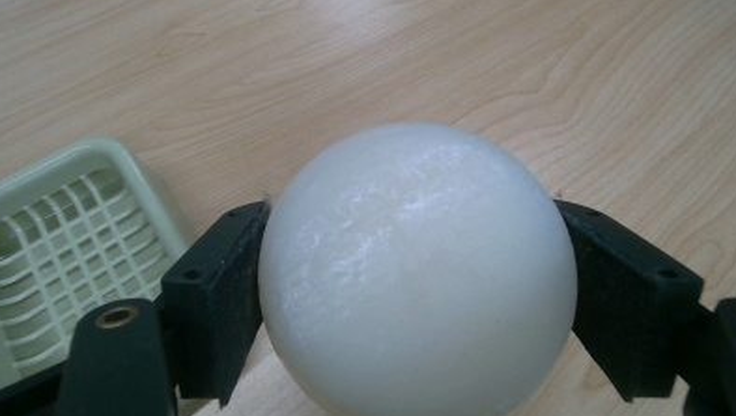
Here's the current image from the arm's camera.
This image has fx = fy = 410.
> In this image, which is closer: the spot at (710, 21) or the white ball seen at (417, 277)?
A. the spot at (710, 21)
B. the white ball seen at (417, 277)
B
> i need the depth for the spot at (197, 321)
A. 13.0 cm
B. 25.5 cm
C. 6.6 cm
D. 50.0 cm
C
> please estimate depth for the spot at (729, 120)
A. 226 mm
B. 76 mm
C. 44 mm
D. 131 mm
A
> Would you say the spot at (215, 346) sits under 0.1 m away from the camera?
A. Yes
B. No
A
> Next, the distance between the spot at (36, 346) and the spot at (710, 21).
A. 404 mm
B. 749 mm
A
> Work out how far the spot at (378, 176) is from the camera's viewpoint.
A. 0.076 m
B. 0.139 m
A
